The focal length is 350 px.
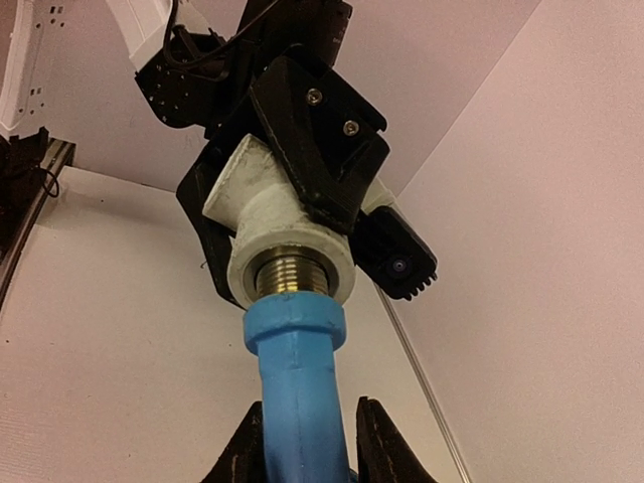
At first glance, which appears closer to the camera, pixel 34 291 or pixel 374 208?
pixel 374 208

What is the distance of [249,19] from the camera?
0.654 ft

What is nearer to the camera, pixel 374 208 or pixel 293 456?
pixel 293 456

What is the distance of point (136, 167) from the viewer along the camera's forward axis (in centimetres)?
62.9

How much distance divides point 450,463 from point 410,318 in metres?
0.34

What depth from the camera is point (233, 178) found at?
10.8 cm

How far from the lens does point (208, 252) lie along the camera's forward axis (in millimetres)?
120

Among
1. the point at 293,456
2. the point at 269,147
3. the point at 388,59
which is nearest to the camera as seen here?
the point at 293,456

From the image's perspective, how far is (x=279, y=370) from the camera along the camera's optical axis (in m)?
0.07

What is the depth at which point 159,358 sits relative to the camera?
402mm

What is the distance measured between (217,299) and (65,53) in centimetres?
51.6

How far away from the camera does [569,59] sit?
49.6 cm

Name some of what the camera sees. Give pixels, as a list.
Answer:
- metal thread [292,272]

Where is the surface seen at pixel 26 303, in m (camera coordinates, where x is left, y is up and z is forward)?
(0.372, -0.079, 0.336)

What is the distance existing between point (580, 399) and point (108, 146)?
0.95 m

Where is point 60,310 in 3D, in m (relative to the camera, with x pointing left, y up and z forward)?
(0.331, -0.089, 0.363)

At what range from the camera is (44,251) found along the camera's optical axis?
404 mm

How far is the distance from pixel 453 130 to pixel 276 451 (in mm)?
825
